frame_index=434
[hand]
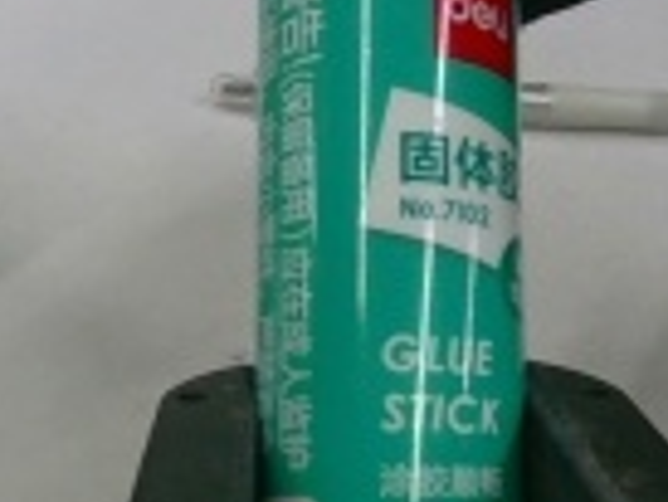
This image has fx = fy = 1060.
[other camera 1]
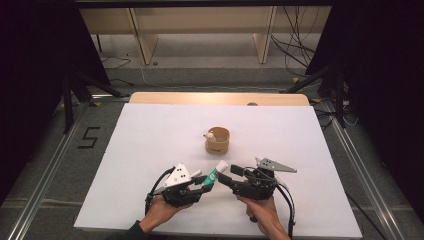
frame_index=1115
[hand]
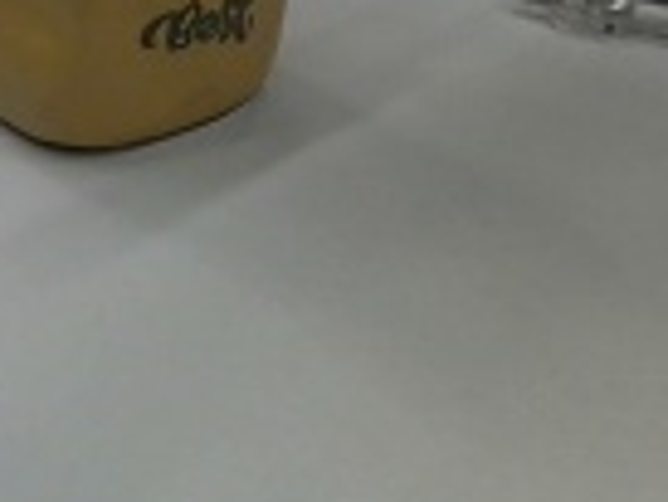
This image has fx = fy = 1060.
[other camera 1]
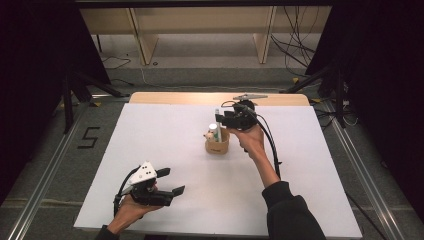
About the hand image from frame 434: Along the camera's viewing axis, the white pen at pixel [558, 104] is 316 mm out.
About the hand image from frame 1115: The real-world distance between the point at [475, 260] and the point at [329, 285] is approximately 38 mm.
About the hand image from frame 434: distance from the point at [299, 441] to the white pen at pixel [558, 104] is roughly 251 mm
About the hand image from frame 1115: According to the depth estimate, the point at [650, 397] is 226 mm from the camera.
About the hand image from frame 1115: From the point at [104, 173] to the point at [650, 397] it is 136 mm.
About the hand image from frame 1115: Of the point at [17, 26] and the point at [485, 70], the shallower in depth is the point at [17, 26].
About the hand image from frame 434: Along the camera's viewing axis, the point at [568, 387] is 88 mm out.
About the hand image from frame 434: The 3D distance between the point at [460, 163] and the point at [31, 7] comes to 286 mm.
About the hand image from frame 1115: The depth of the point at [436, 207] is 268 mm.
